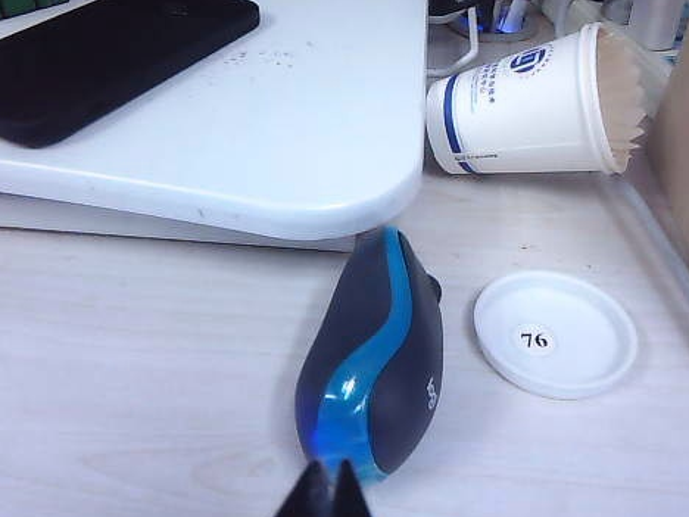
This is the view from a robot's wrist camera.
Question: which way to nudge the arm for the paper cup at (536, 102), left or right
Answer: right

Question: The paper cup at (536, 102) — how far ahead of the fingertips along the approach axis, in cm? Round it. Just the number.
Answer: 24

Question: What is the Euclidean distance from the gripper fingertips to the blue-and-black mouse at (374, 355), in cm? Round it. Just the number.
Answer: 12

